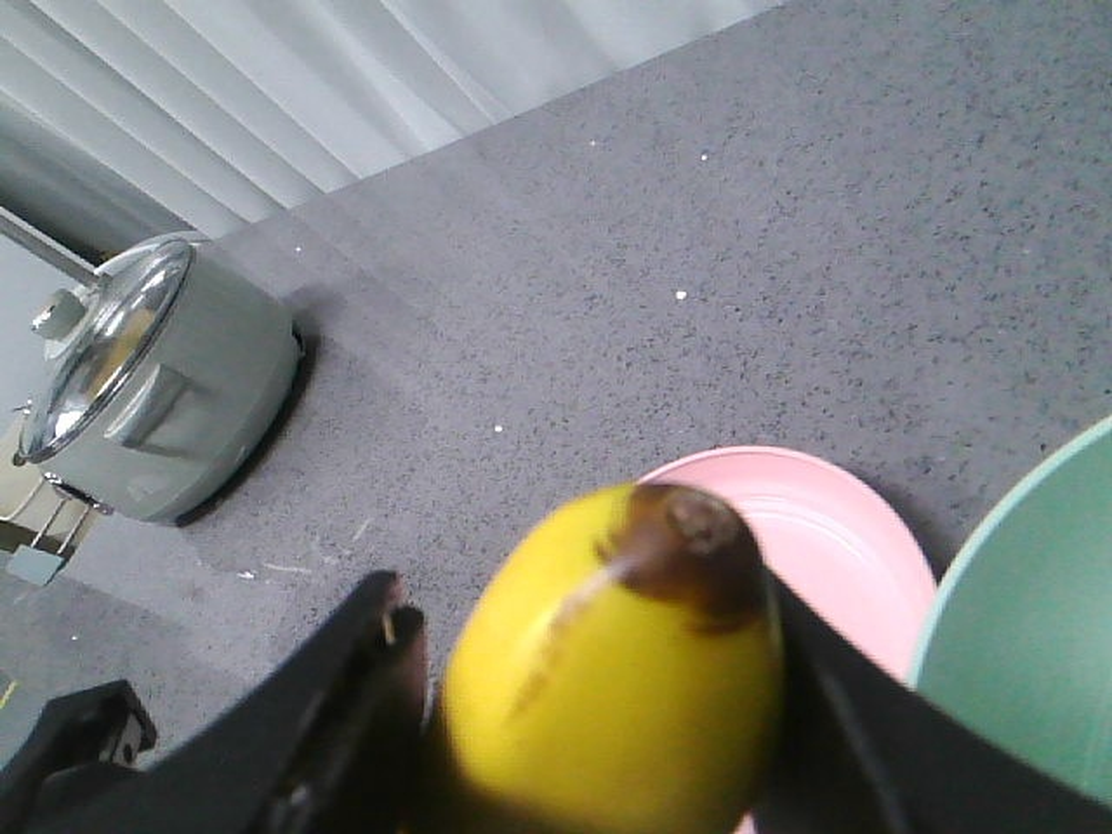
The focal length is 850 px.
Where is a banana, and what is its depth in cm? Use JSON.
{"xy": [608, 704], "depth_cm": 7.6}
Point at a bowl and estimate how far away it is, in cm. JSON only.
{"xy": [1013, 659], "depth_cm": 22.2}
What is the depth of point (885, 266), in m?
0.418
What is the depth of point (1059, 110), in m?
0.402
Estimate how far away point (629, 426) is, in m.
0.477
